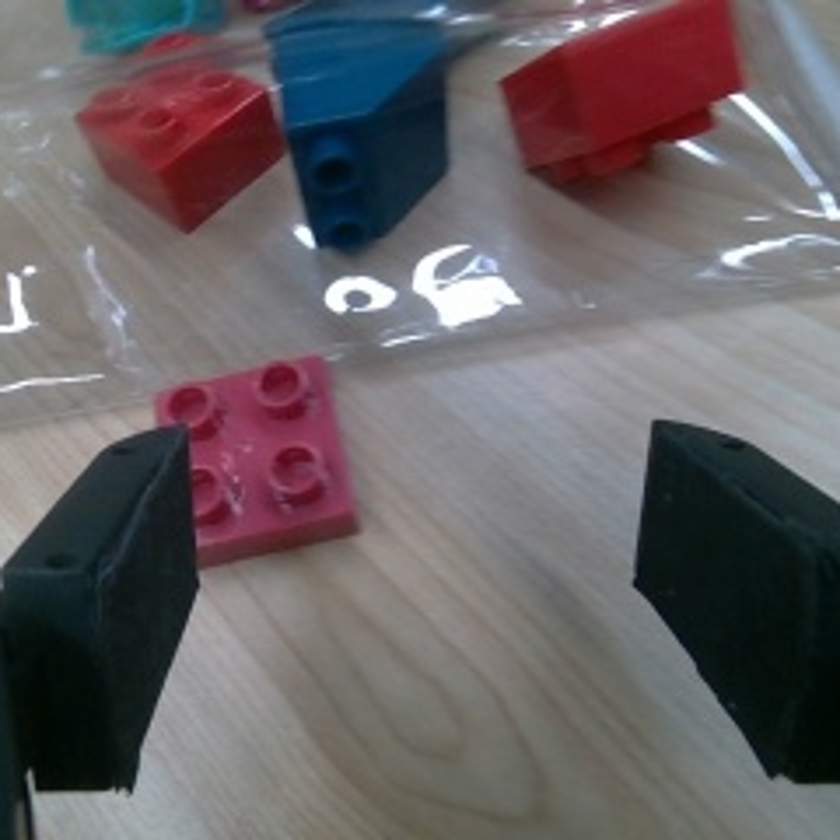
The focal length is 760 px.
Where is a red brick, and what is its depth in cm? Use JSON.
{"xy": [260, 460], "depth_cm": 12.7}
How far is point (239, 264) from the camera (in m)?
0.16
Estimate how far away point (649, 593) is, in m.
0.12
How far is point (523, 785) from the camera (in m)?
0.11
